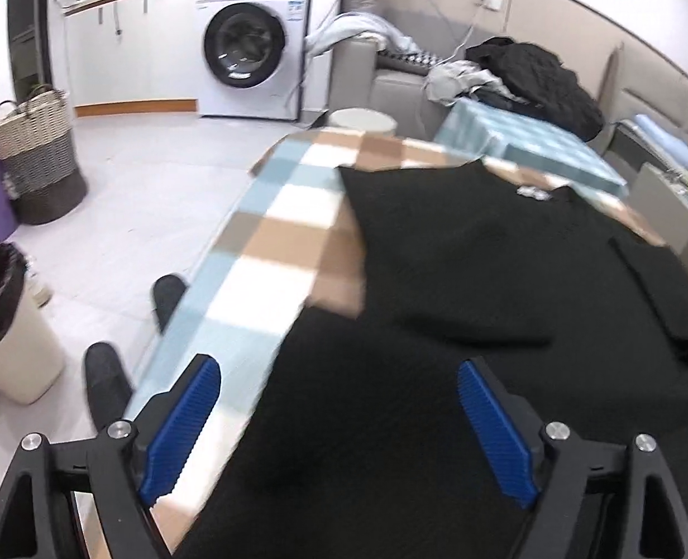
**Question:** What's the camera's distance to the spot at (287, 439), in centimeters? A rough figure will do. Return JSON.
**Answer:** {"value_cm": 16}

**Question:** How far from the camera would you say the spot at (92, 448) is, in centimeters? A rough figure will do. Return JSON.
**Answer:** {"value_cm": 6}

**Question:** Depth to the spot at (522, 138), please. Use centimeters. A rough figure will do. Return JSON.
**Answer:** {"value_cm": 104}

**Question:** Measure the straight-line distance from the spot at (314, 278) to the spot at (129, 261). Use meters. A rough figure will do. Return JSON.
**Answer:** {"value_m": 0.94}

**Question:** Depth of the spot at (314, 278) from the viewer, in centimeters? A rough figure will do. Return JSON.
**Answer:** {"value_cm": 28}

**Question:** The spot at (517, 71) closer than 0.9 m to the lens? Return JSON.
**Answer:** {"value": false}

